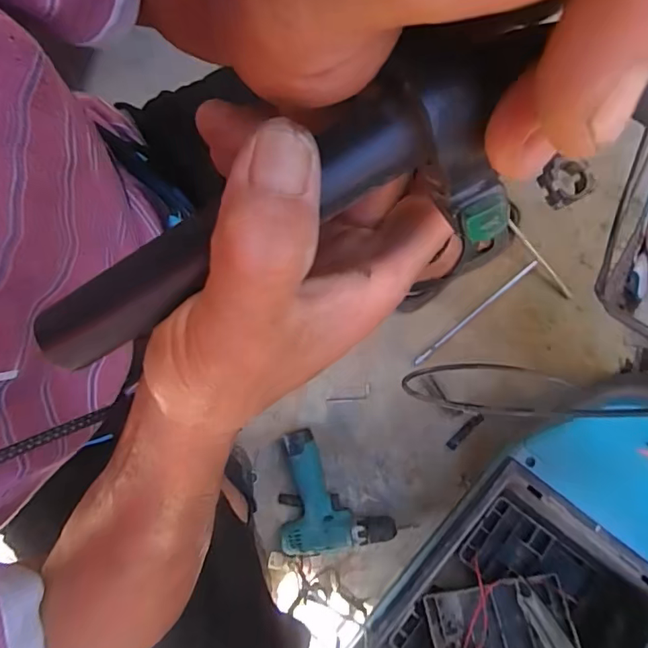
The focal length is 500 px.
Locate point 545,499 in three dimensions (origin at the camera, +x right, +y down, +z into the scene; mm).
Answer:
(302, 239, 683)

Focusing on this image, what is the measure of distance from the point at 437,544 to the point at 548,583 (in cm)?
17.2

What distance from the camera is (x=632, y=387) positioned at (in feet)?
1.600

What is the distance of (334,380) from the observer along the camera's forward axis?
874mm

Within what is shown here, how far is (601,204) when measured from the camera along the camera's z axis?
91.5 centimetres

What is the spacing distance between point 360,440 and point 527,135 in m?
0.778

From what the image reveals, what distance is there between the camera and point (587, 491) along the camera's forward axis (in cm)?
65.3

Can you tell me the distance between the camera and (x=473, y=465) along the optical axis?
2.715 ft

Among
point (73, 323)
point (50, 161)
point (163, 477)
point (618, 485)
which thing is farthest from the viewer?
point (618, 485)

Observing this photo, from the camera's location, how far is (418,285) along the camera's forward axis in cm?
84.7

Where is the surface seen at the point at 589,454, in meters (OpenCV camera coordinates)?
(0.337, 0.165, 0.635)

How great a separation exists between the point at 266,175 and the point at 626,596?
0.821m

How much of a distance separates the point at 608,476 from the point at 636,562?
0.119 metres

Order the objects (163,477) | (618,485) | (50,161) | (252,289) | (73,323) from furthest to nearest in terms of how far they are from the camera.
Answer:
(618,485)
(50,161)
(163,477)
(73,323)
(252,289)

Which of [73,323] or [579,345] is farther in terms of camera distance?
[579,345]

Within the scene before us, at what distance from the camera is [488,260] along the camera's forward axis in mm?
881

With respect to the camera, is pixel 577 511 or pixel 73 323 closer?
pixel 73 323

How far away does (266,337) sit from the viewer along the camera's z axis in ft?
0.438

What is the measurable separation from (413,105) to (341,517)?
75.9 centimetres

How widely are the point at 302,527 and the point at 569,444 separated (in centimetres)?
41.2

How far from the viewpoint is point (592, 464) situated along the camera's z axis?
635 mm

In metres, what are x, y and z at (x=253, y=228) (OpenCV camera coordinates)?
(-0.016, -0.022, 0.117)

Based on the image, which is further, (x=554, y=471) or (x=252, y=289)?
(x=554, y=471)
